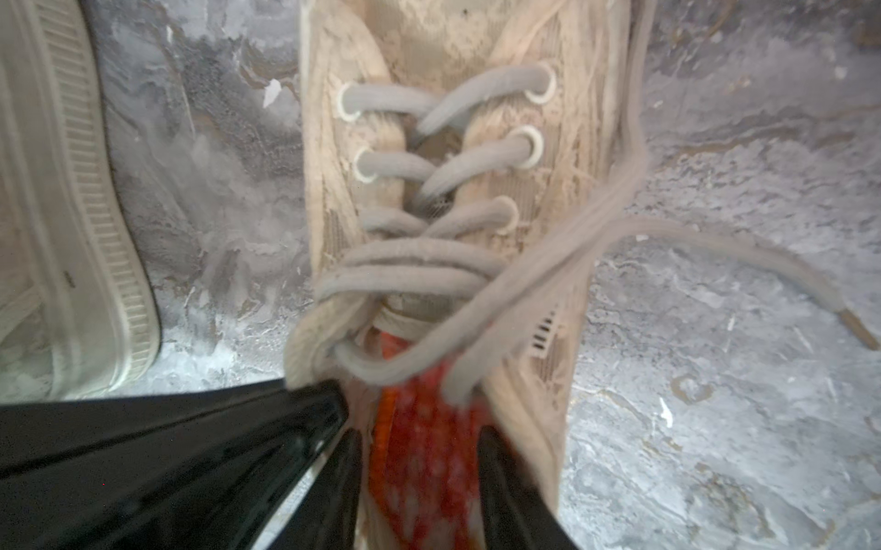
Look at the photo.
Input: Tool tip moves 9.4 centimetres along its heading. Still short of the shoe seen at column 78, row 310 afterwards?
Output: no
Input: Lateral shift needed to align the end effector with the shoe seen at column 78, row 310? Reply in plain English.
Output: Measured sideways from the fingers, the position of the shoe seen at column 78, row 310 is 17.4 centimetres left.
